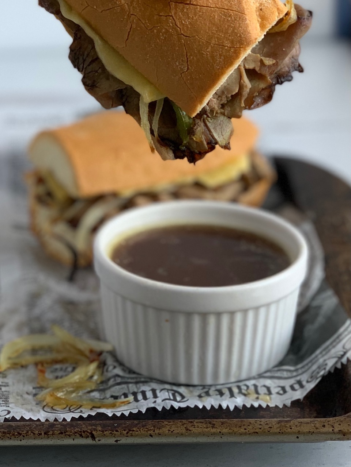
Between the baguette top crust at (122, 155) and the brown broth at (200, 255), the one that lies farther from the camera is the baguette top crust.
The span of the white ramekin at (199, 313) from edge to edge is 8.1 cm.
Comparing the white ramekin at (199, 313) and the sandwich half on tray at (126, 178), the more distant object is the sandwich half on tray.
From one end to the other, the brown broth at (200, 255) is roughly 7.9 cm.
